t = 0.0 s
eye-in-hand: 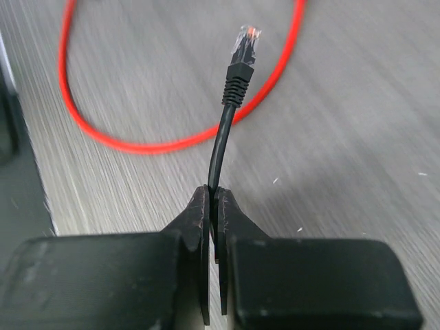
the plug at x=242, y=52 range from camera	14.1 cm
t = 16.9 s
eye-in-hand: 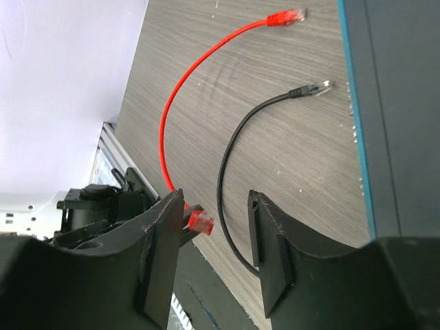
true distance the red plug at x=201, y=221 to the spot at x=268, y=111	19.2 cm
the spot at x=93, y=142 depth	73.0 cm
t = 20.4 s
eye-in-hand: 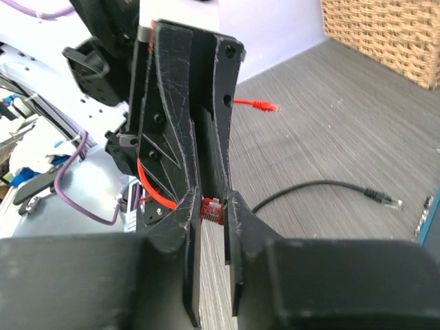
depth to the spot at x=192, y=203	11.5 cm
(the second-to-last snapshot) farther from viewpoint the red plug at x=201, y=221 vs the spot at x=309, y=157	the spot at x=309, y=157
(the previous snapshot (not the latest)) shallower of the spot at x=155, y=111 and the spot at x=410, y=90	the spot at x=410, y=90
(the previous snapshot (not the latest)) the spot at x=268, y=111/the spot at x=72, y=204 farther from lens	the spot at x=72, y=204
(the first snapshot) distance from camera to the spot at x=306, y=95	18.3 cm
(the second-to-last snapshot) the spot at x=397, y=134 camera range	18.7 cm
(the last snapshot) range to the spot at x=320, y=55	64.1 cm
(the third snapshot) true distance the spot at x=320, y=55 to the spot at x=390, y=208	44.4 cm
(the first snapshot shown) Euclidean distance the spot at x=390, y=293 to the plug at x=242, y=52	13.4 cm
